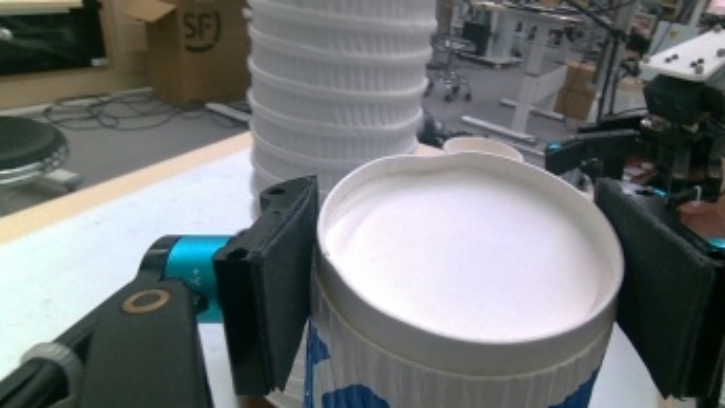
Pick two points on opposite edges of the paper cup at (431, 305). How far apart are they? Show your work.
True span ≈ 5.5 cm
Opposite edges: (313, 300), (613, 315)
Apparent span = sqrt((613 - 313)^2 + (315 - 300)^2) = 300 px
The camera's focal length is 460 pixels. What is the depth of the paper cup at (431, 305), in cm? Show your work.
Depth = focal length * true span / apparent span = 460 * 5.5 / 300 = 8.4 cm
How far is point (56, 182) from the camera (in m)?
1.548
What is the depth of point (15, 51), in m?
2.086
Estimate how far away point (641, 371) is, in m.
0.346
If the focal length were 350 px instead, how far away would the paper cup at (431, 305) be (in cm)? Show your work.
Depth = focal length * true span / apparent span = 350 * 5.5 / 300 = 6.4 cm
